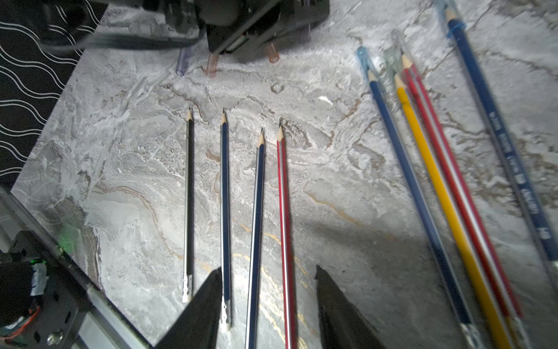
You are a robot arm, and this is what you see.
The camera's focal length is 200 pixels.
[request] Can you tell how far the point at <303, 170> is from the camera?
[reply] 16.3 cm.
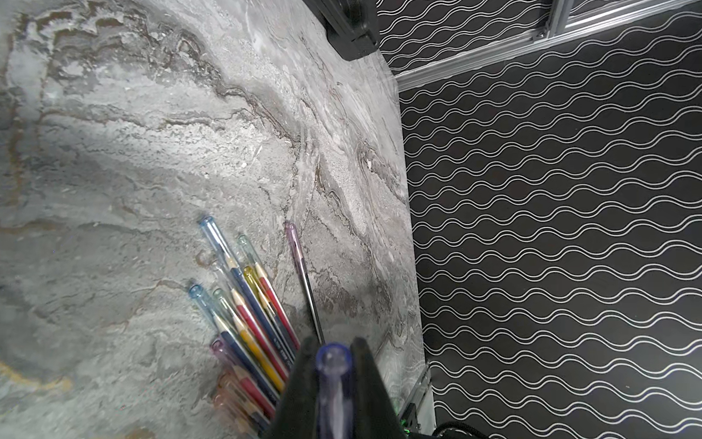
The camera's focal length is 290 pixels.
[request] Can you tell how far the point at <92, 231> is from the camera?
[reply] 13.5 cm.
